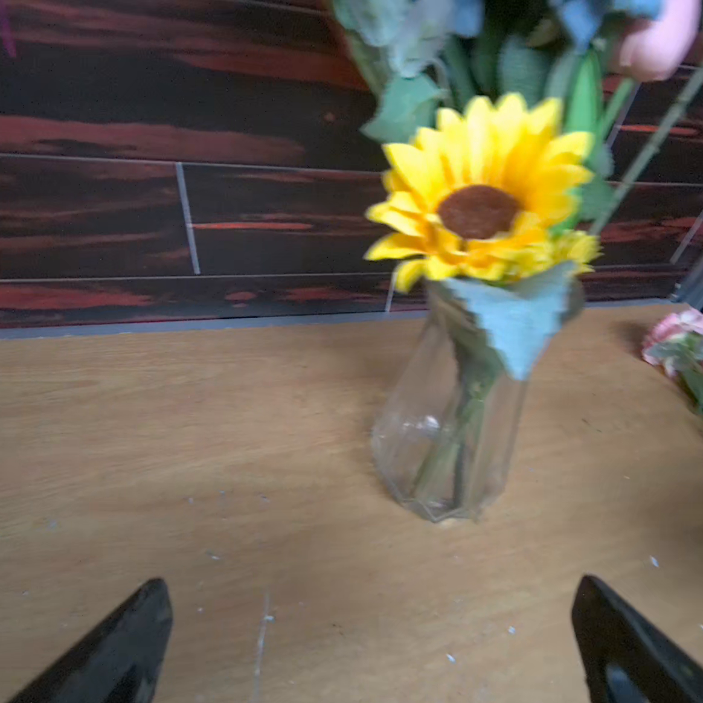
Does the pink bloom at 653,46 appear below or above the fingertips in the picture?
above
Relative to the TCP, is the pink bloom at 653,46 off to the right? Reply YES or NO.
YES
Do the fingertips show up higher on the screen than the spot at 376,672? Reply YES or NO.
YES
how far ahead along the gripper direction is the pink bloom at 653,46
173 millimeters
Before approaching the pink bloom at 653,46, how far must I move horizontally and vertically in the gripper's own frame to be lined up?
right by 138 millimeters and up by 129 millimeters
